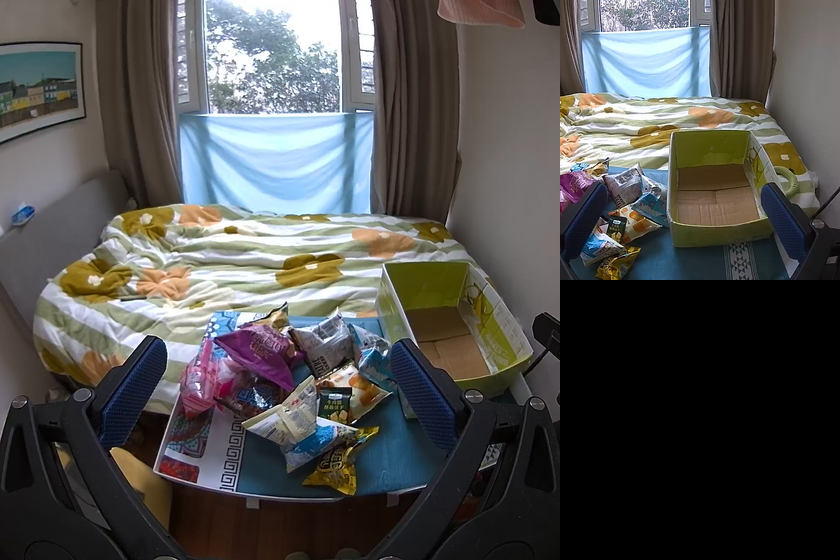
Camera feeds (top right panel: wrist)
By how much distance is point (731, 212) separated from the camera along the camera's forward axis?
42.3cm

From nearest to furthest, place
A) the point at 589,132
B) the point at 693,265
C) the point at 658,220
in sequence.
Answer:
the point at 693,265
the point at 658,220
the point at 589,132

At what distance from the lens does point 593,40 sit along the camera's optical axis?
123.7 cm

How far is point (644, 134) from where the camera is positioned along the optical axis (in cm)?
99.9

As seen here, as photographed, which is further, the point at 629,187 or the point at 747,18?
the point at 747,18

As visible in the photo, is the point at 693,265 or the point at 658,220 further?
the point at 658,220

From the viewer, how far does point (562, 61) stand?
112.0 centimetres

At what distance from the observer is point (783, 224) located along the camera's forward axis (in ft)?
0.289

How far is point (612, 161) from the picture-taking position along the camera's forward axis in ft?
2.568

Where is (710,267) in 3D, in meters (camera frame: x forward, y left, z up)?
(0.310, -0.028, -0.263)

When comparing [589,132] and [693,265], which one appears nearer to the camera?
[693,265]

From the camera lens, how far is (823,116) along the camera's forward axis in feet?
2.670

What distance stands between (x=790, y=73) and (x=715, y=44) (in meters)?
0.594

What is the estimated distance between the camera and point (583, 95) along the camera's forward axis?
3.901ft

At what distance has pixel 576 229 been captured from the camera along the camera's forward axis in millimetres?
66

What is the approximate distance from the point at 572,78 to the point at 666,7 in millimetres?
1034

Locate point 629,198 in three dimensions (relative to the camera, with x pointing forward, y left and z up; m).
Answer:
(0.409, 0.172, -0.147)

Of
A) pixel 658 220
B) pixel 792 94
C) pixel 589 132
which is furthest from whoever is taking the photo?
pixel 792 94

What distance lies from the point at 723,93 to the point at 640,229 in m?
1.334

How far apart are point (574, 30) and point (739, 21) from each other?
4.488 ft

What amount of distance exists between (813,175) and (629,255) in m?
0.940

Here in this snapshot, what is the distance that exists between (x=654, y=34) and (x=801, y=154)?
144.2 centimetres

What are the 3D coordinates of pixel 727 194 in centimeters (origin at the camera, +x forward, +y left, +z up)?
(47.5, -7.6, -14.6)
